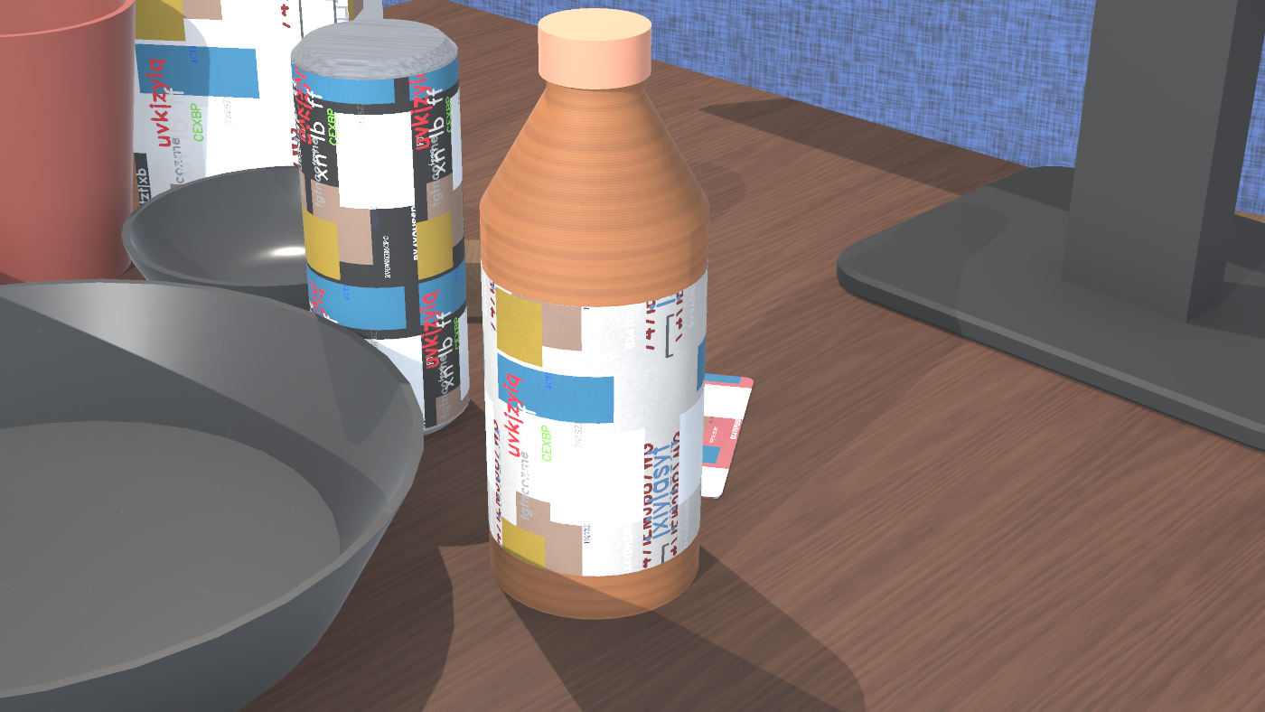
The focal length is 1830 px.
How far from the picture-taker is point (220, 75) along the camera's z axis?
0.761 metres

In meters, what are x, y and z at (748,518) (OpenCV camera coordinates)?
(0.037, 0.051, 0.582)

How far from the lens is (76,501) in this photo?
22.79 inches

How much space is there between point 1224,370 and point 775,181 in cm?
25.4

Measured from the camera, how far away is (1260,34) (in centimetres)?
65.5

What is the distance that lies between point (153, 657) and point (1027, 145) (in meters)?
2.635

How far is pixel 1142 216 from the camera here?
68.9 cm

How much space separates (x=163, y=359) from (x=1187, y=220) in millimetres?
372

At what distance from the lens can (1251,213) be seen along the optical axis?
2797mm

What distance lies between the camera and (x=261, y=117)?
767 millimetres

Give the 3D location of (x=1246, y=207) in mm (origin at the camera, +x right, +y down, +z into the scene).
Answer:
(937, -227, 2799)

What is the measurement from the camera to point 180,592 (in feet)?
1.753

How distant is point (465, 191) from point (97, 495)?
29.1 cm

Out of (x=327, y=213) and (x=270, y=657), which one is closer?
(x=270, y=657)

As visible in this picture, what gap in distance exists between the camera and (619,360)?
0.494 meters

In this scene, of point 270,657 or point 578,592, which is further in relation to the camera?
point 578,592

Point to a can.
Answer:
(387, 197)

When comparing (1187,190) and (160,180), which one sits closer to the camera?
(1187,190)
